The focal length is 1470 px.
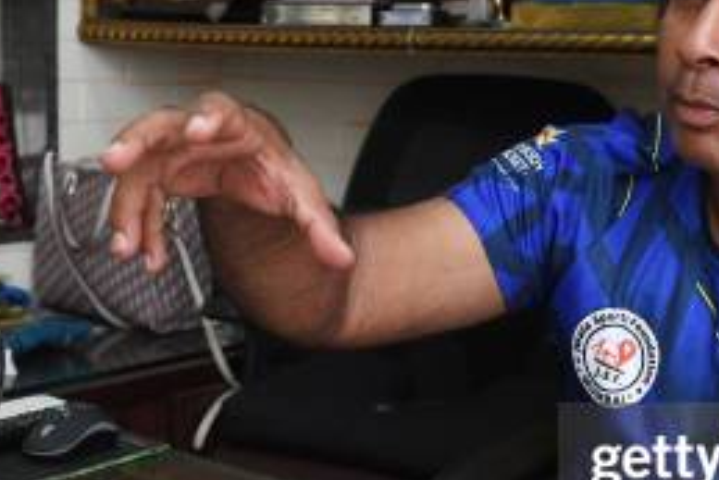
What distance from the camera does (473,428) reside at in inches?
92.8

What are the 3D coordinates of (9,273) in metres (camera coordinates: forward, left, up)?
(3.27, 0.77, -0.07)

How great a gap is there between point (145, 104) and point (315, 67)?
0.46 m

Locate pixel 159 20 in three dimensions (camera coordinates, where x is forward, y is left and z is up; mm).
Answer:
(3277, 438, 481)

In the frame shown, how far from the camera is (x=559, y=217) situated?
1.69 m

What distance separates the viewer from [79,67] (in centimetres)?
343

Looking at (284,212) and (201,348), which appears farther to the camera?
(201,348)

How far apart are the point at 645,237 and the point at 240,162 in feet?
1.66

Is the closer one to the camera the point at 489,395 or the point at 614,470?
the point at 614,470

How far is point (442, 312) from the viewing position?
65.9 inches

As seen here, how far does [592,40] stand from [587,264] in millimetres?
865

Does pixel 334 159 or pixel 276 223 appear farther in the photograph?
pixel 334 159

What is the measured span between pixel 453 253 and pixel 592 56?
114 centimetres

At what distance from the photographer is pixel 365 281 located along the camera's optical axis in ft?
5.27

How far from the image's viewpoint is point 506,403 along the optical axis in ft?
8.25

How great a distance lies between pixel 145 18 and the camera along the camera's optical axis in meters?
3.30

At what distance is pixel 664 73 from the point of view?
1544mm

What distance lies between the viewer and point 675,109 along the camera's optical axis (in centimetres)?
152

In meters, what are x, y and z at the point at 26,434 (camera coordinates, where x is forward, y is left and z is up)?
(1.58, 0.35, -0.21)

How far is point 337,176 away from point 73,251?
64 centimetres

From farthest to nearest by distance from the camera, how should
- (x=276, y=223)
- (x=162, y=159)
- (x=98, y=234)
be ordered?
(x=98, y=234)
(x=276, y=223)
(x=162, y=159)

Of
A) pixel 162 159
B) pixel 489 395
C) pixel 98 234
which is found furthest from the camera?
pixel 98 234

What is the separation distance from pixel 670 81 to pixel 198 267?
1622mm
